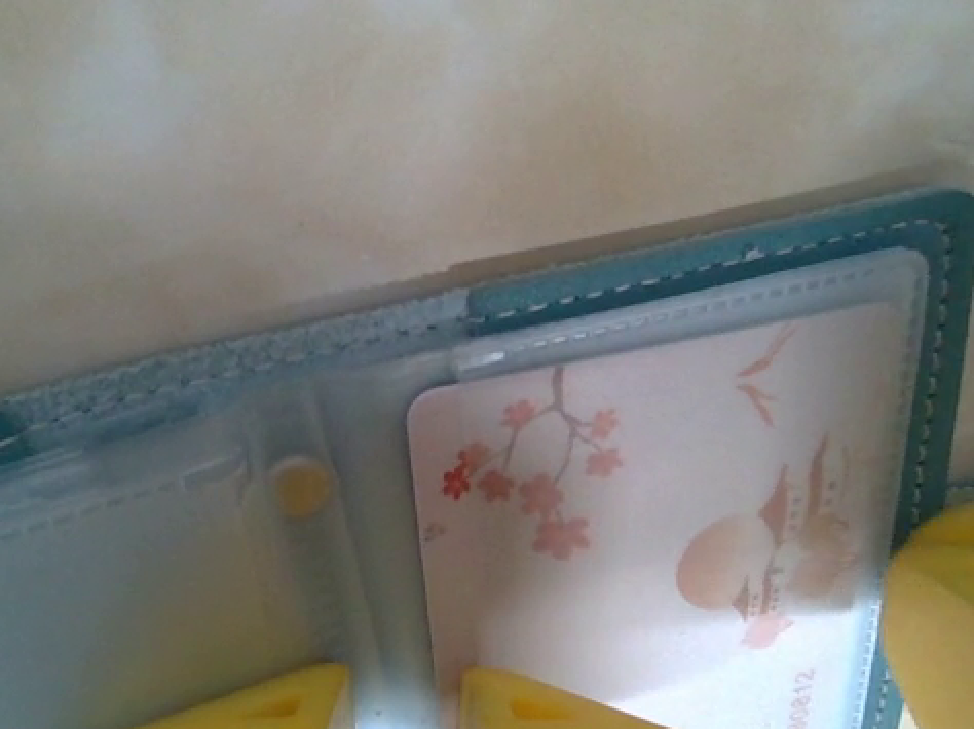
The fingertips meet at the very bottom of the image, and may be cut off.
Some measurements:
Which way should you move, and how far in each direction, so you point directly at the teal-blue card holder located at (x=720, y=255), in inches? Digits only. Count right and up as positive.
1.3, 2.0
For the fingers to point straight at the pale pink credit card, how much horizontal and vertical travel is needed, in inches? Digits only. Use signs: + is right and up.
1.1, 0.9
Robot, how far forward along the gripper's axis is the teal-blue card holder from your fingertips, in inches? Digits only.
0.5
How far forward along the tool axis does the pale pink credit card sit relative to the gripper's fingertips, in inches? Digits only.
0.3
